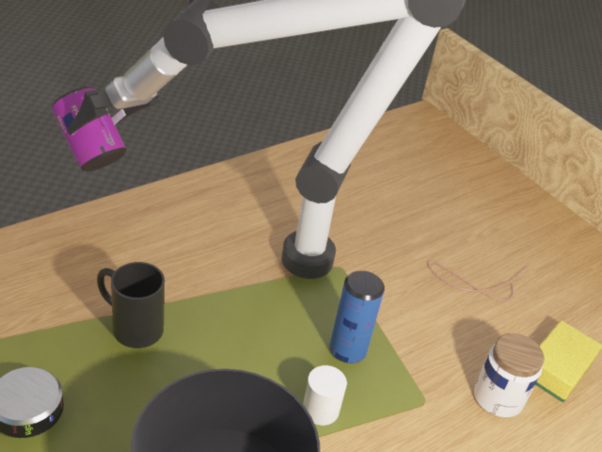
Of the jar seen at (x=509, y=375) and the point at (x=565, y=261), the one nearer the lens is the jar seen at (x=509, y=375).
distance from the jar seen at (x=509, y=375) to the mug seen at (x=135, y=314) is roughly 48 cm
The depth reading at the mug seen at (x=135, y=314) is 102 cm.
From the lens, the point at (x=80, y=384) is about 101 cm away.
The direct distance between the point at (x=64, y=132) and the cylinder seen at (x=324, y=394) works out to 56 cm.
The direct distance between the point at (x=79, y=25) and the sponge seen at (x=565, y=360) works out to 263 cm.
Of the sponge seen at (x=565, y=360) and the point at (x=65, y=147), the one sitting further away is the point at (x=65, y=147).
